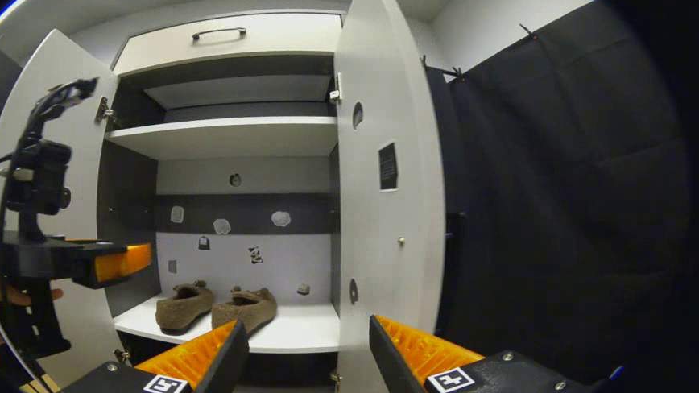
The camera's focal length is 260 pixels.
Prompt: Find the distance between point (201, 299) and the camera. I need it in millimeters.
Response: About 471 millimeters

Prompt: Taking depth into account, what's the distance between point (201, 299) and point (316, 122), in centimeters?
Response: About 50.2 centimeters

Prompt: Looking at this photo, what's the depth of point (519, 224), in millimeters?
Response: About 814 millimeters

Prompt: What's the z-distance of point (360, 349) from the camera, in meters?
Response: About 0.275 meters

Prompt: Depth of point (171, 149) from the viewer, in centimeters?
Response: About 50.9 centimeters

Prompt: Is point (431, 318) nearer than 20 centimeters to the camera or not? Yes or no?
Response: Yes

